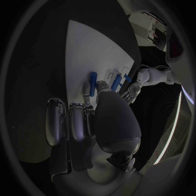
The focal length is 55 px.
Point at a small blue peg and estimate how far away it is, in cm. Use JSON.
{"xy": [92, 83], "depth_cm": 12.7}
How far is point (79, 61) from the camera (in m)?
0.08
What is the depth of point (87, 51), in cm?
8.2
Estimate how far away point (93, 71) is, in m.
0.12
